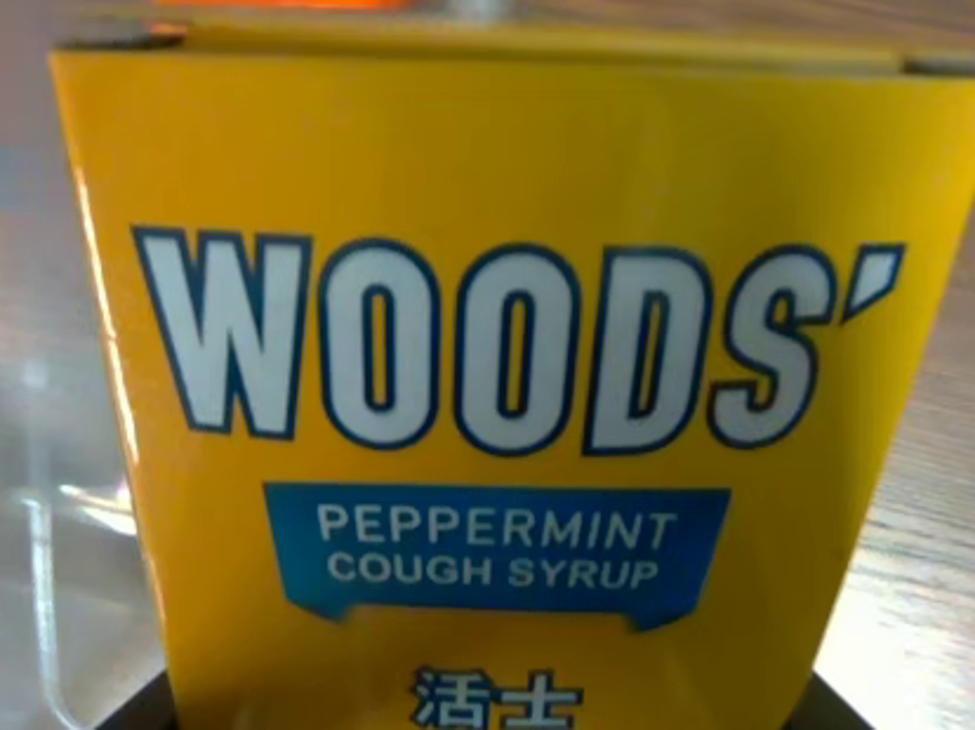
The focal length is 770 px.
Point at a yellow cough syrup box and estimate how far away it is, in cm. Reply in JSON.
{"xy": [524, 267], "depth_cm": 4.9}
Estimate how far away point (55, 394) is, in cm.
32.3
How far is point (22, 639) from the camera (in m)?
0.370
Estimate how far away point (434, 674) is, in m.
0.064
